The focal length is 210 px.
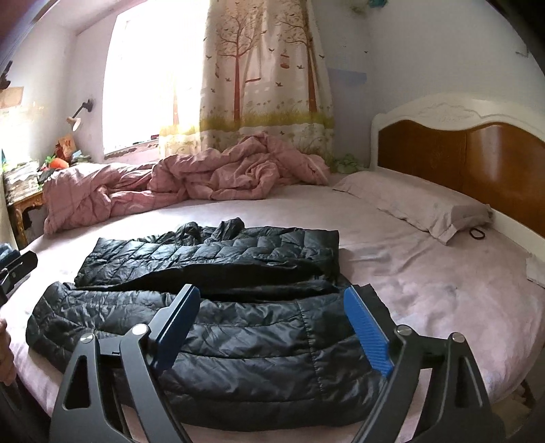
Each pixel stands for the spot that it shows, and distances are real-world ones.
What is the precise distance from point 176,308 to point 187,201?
0.867 meters

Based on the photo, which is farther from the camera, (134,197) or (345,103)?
(345,103)

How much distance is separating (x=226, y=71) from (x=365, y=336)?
1611 mm

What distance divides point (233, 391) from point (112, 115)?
2.071m

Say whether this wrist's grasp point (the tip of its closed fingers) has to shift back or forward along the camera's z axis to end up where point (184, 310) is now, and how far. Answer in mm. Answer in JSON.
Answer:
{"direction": "back", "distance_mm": 43}

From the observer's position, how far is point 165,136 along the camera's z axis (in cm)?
118.5

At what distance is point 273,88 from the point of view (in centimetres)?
108.2

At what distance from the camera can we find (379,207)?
0.682 m

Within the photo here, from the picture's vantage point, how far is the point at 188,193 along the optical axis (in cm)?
89.6

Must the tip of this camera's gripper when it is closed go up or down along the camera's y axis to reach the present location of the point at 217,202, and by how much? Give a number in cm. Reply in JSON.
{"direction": "up", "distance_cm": 14.6}

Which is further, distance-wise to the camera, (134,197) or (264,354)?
(134,197)

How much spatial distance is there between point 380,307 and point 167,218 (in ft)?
2.404

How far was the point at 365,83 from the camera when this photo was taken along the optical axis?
1162 mm

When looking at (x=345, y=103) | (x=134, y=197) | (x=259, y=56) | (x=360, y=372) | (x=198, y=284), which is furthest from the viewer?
(x=345, y=103)

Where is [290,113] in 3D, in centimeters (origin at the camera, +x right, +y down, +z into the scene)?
(11.8, -72.9, 116.6)

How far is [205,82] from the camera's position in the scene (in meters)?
1.070

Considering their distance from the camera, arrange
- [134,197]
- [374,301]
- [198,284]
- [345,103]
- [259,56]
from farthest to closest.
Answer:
[345,103] > [259,56] > [134,197] > [198,284] > [374,301]

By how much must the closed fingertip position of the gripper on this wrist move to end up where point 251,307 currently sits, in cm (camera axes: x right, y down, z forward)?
(-2.5, 5.1, 10.0)

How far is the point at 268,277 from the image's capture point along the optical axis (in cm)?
28.1

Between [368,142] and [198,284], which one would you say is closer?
[198,284]

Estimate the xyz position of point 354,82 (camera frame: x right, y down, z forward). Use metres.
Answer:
(0.602, -1.079, 1.171)

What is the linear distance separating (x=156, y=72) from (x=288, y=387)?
1919 millimetres

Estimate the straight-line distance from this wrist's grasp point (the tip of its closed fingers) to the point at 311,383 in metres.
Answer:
0.093

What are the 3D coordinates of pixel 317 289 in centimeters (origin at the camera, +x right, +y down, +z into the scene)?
(6.0, 7.6, 26.1)

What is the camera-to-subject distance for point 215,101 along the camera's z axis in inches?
45.92

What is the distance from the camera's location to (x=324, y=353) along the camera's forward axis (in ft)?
0.528
